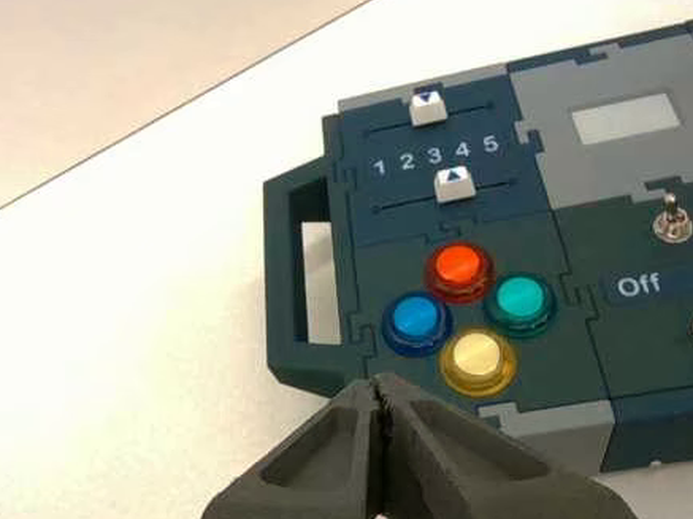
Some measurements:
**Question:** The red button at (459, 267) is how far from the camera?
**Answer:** 324 millimeters.

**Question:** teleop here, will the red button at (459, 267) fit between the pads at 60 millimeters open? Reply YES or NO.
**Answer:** YES.

